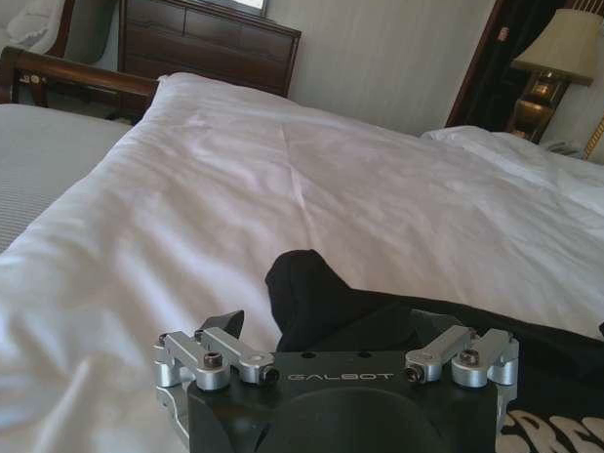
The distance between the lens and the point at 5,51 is 1.2 meters.
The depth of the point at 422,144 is 1.3 meters.
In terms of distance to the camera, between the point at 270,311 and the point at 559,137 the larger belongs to the point at 559,137.
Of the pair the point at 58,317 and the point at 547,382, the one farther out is the point at 547,382.
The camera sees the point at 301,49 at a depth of 3.1 meters.
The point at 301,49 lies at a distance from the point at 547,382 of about 3.2 meters.
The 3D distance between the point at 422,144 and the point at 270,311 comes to 1.2 meters.
